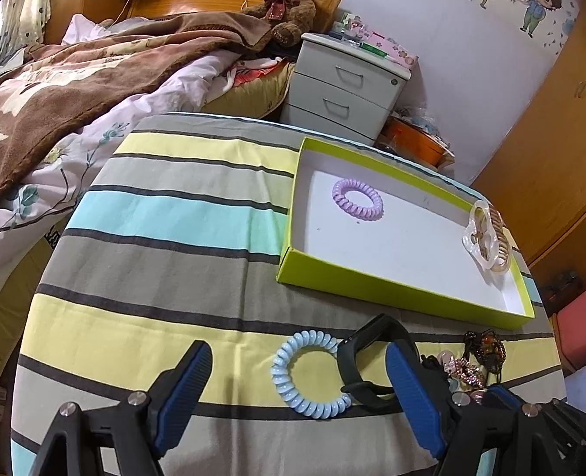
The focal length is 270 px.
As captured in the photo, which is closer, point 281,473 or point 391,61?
point 281,473

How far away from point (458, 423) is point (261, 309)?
4.99 inches

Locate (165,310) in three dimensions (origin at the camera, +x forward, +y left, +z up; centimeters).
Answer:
(14.2, 7.6, -4.1)

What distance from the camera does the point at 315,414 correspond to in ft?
0.399

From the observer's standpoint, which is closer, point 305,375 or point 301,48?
point 305,375

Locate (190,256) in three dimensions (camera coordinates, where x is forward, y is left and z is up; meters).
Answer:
(0.170, 0.069, -0.011)

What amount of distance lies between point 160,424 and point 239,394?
73 millimetres

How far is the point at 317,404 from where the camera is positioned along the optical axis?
0.409 feet

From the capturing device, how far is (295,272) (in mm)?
164

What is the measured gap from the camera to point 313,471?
0.102m

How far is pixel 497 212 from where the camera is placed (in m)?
0.254

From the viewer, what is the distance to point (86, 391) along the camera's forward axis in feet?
0.313

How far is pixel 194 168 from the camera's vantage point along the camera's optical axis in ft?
0.751

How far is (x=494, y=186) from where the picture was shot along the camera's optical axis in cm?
99.0

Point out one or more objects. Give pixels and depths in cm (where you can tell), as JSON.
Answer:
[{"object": "striped cloth", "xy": [163, 241], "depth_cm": 17.1}, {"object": "blue coil hair tie", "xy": [309, 375]}]

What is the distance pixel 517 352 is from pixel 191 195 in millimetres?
362

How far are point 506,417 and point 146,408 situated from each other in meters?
0.120

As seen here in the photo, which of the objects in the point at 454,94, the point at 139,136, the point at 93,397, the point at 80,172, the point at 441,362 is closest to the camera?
the point at 93,397
